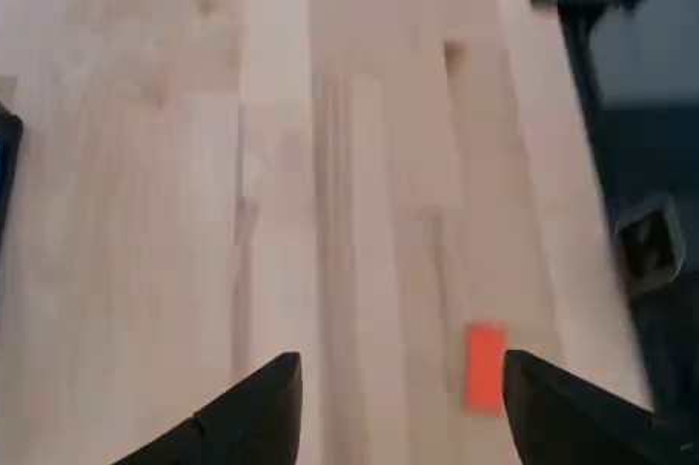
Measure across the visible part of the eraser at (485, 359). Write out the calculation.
True size: about 5.0 cm
Endpoints: (484, 414), (487, 322)
Apparent size = sqrt((487 - 484)^2 + (414 - 322)^2) = 92 px
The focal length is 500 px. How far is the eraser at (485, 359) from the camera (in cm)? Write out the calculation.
Depth = focal length * true size / apparent size = 500 * 5.0 / 92 = 27.2 cm
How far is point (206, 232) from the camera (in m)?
0.289
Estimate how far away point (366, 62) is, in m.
0.339
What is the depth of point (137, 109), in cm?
31.2
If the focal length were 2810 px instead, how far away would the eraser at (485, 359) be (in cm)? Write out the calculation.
Depth = focal length * true size / apparent size = 2810 * 5.0 / 92 = 152.7 cm
